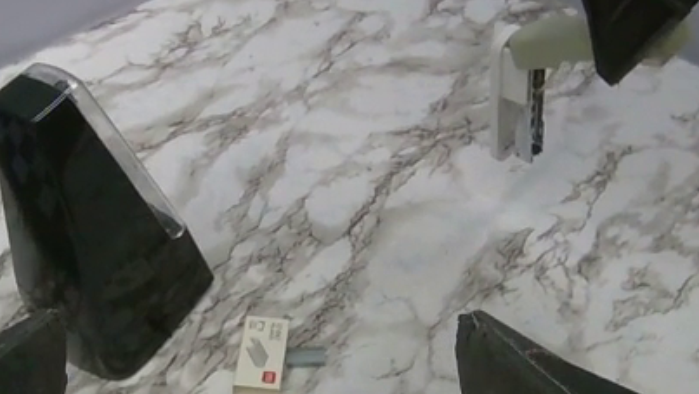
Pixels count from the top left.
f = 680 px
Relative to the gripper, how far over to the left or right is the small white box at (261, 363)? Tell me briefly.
Approximately 0.013 m left.
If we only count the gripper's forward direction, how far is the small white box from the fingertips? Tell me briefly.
Something like 0.144 m.
